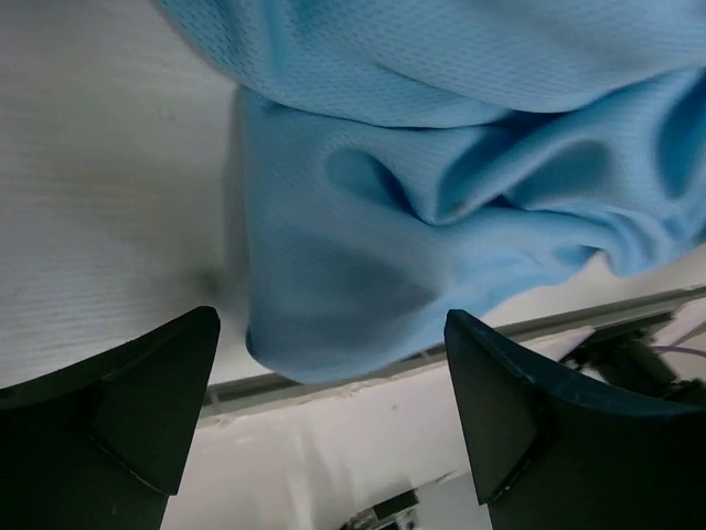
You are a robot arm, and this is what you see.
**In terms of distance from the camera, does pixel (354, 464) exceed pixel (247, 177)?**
yes

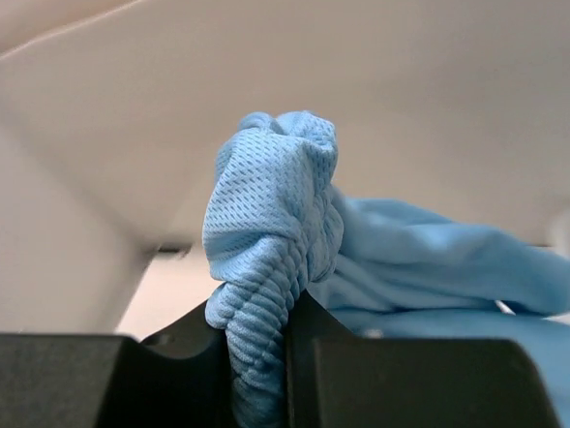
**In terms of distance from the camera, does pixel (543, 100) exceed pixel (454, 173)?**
no

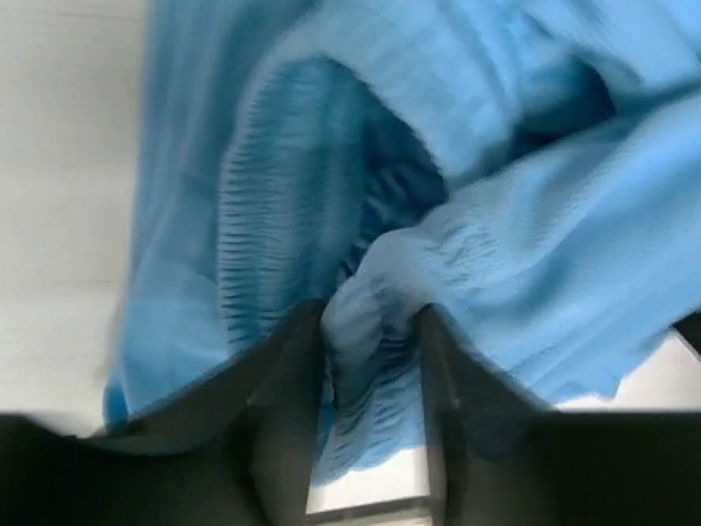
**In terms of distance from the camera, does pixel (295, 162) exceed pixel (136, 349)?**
no

